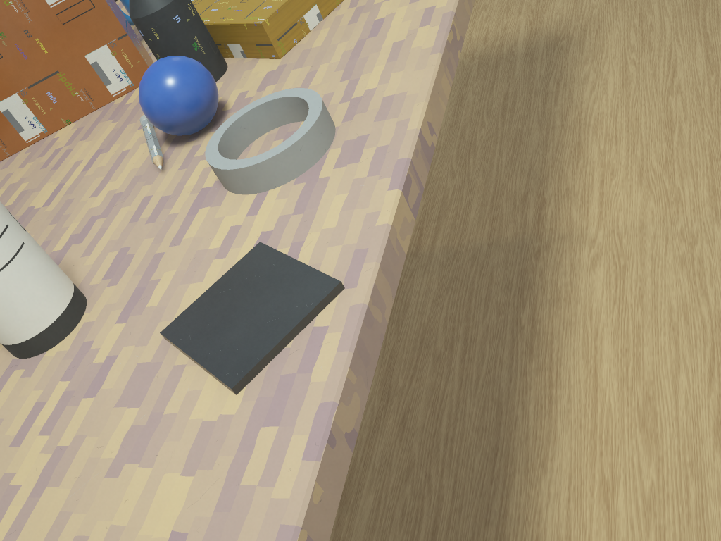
The pencil at column 152, row 142 and the tile at column 251, row 315: which is further from the camera?

pencil

Is the surface at column 342, row 423 more remote from the camera than the ball at column 178, row 95? Reply YES or NO.

NO.

what is distance of the surface at column 160, row 98 to the camera
I need it in cm.

62.9

Determine whether the surface at column 67, row 253 or the surface at column 12, row 90 is closer to the camera.

surface at column 67, row 253

Give the 3D distance separating the surface at column 6, row 100 and the surface at column 160, row 98. I need it in cm.

25.1

depth of the surface at column 24, row 247
I need it in cm.

49.8

Give the depth of the surface at column 556, row 13 relative to the camera. I need it in cm.

241.9

Between the ball at column 178, row 95 and the tile at column 251, row 315, how far is it (cm)?

25.8

